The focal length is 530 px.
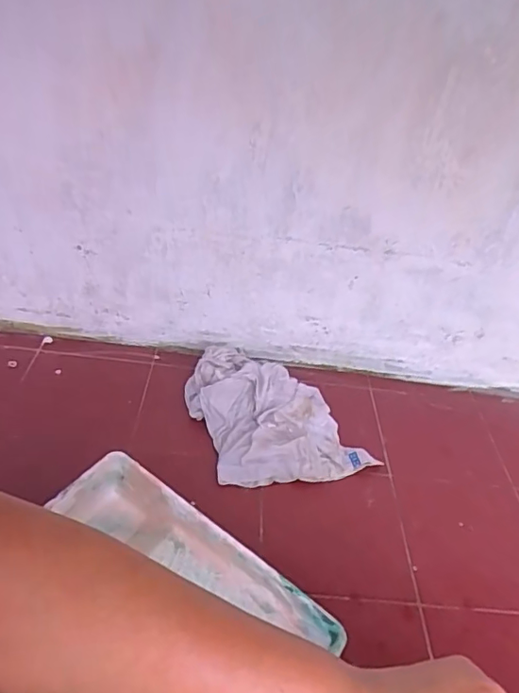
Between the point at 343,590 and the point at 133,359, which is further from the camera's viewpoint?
the point at 133,359

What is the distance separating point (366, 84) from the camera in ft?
2.333

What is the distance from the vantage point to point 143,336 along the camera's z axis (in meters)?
0.934

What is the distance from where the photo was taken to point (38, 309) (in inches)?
34.63

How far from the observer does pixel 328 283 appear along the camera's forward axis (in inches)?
34.99

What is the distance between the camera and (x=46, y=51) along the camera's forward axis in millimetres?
499

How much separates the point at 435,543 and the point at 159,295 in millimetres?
562

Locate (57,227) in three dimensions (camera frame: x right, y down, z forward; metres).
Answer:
(-0.300, -0.177, 0.787)

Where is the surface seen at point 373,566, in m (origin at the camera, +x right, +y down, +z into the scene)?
(0.148, 0.287, 0.691)

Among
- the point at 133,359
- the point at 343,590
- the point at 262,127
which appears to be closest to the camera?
the point at 343,590

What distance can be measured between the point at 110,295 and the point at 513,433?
2.347 ft

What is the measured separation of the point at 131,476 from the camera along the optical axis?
0.669m

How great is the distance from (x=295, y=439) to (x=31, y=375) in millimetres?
436

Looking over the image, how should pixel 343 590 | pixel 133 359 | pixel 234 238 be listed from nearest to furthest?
pixel 343 590, pixel 234 238, pixel 133 359

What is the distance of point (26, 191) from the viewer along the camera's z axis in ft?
2.436

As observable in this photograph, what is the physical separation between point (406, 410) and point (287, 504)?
30.0 centimetres

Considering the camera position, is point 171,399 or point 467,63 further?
point 171,399

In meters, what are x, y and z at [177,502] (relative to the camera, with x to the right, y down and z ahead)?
(-0.099, 0.189, 0.640)

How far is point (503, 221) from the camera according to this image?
831 millimetres

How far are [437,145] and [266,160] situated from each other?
9.93 inches

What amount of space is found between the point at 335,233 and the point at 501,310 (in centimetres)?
33.2

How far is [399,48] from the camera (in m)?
0.682

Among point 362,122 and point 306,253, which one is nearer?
point 362,122
